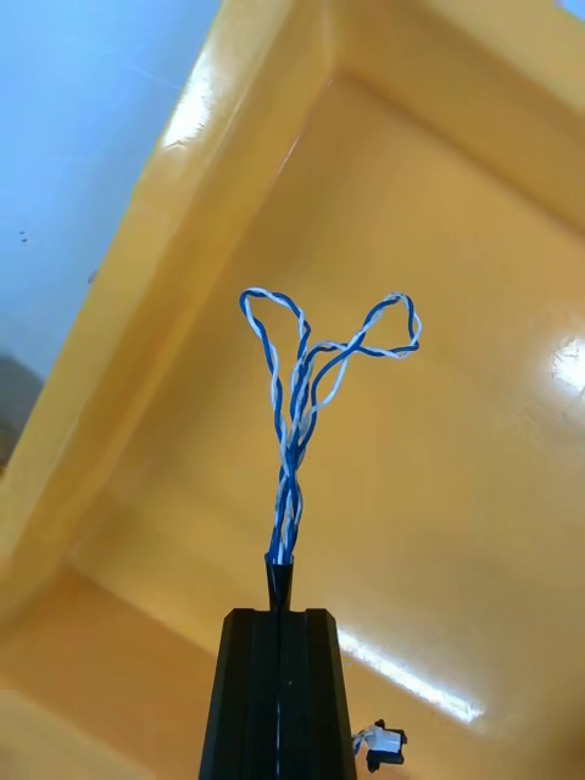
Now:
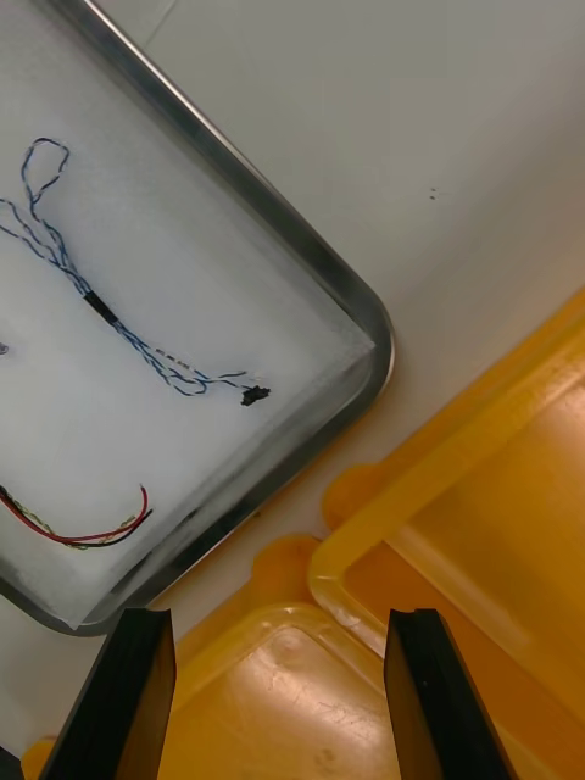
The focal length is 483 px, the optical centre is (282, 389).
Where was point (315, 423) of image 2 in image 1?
out of view
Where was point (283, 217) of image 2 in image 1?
out of view
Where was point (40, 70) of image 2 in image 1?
out of view
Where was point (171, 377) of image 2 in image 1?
out of view
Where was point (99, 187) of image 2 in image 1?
out of view
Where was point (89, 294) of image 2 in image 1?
out of view
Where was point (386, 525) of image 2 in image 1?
out of view
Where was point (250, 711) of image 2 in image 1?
out of view
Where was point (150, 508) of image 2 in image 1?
out of view
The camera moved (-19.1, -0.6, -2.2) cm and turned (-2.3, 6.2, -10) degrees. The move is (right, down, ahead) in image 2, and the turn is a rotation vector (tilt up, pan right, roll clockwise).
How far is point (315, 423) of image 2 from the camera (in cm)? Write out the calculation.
In image 1: out of view, so can't triangulate
Depth by eye ≈ 23.5 cm
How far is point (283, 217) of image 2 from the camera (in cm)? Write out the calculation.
In image 1: out of view, so can't triangulate
Depth by eye ≈ 20.1 cm
